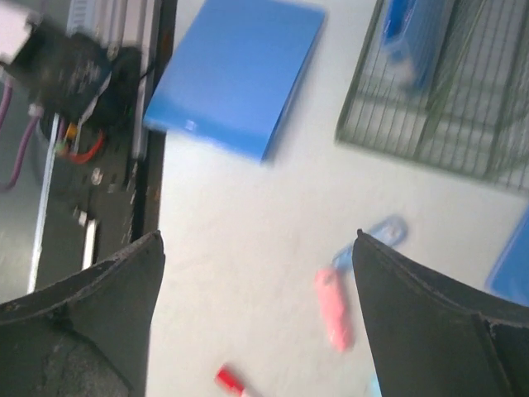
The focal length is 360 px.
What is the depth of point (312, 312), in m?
0.397
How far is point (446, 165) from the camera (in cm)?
40.8
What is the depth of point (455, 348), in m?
0.070
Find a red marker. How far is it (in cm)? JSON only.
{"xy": [226, 378], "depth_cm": 38.6}
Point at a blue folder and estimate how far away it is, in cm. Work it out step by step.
Location: (223, 94)
Opposite edges: (178, 44), (292, 93)
Apparent span = √((292 − 178)² + (93 − 44)²) = 124 px
Real span ≈ 16.6 cm
Depth = focal length × real span / apparent span = 360 × 16.6 / 124 = 48.2 cm
